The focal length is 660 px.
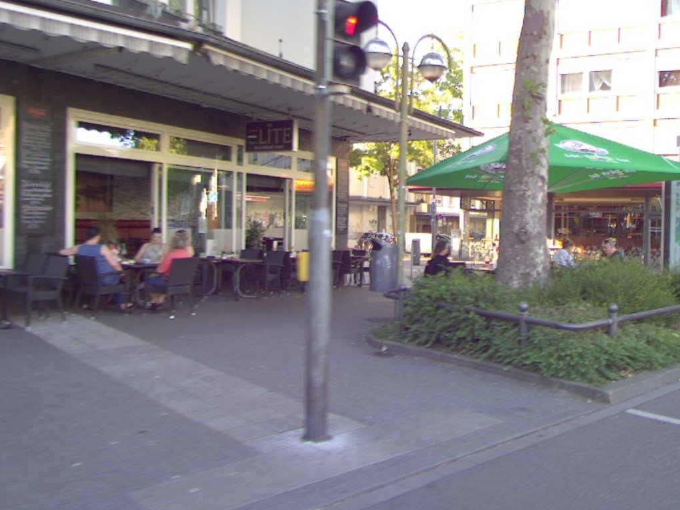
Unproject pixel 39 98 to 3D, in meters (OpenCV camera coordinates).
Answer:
(-4.32, -2.19, 9.94)

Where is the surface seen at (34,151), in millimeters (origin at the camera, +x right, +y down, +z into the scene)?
(-4389, -1455, 9957)

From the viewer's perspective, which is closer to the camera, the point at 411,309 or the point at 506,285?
the point at 411,309

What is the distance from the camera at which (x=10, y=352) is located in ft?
24.2

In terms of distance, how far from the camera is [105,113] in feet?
36.0

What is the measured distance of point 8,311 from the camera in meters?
8.97

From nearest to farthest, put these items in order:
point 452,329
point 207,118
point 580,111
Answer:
point 452,329
point 207,118
point 580,111

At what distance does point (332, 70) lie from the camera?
4.25m

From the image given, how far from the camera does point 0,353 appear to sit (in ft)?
23.9

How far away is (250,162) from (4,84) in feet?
17.3

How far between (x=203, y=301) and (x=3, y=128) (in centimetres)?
391

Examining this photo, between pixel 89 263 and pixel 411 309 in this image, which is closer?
pixel 411 309

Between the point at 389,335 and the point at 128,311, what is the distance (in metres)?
4.35

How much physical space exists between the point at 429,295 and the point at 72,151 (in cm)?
628

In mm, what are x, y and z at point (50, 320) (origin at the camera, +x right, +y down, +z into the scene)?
(-3802, 829, 9185)

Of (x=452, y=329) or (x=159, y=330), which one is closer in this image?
(x=452, y=329)

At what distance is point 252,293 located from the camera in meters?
13.1

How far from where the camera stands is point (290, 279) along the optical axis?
15.4 m

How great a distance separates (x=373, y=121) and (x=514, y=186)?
23.0ft

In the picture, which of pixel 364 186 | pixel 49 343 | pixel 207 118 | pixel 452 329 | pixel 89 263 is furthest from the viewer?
pixel 364 186

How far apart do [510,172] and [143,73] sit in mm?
5886

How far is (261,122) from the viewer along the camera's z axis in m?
13.3

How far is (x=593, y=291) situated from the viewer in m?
7.67
